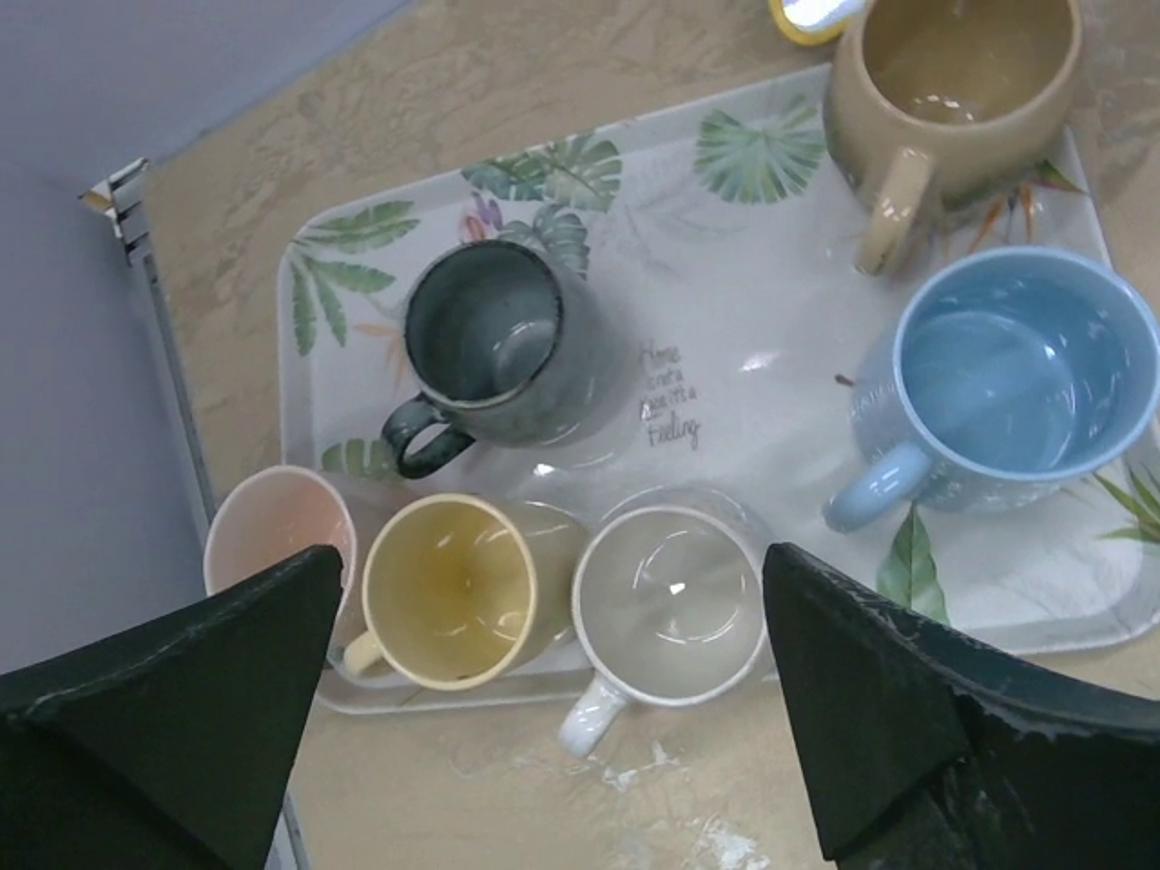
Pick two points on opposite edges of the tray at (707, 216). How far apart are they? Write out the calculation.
Actual span ≈ 23.1 cm
Edge pixels: (708, 483), (817, 68)
Span in pixels = √((817 − 708)² + (483 − 68)²) = 429 px
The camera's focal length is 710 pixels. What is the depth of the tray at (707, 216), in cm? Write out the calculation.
Distance from the camera = focal length × actual span ÷ span in pixels = 710 × 23.1 ÷ 429 = 38.2 cm
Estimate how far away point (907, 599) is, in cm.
33.1
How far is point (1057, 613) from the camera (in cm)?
31.5
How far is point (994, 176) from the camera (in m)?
0.294
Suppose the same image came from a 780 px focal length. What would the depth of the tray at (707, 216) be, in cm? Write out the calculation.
Distance from the camera = focal length × actual span ÷ span in pixels = 780 × 23.1 ÷ 429 = 42.0 cm
